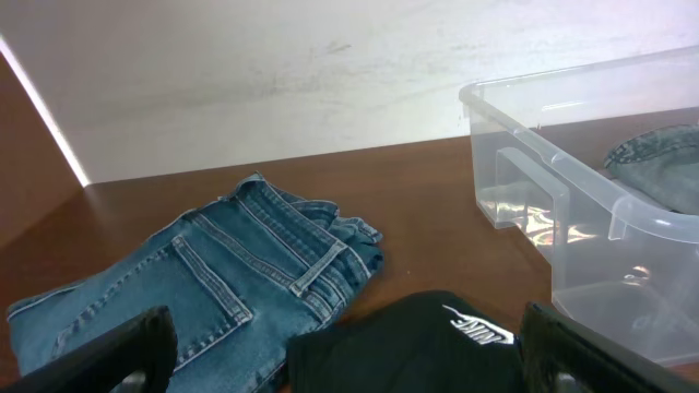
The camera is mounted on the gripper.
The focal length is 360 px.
Input: How much reach is still needed along the approach axis to get level with the white logo? No need to be exact.
Output: 90 mm.
Input: Find the left/right offset of the pocket denim at pixel column 258, row 266 relative to the tips of the gripper. No need to be exact.
Output: Left 86 mm.
Input: How far ahead along the tool axis is the black garment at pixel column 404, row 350 from the TCP? No need to be exact.
Output: 92 mm.
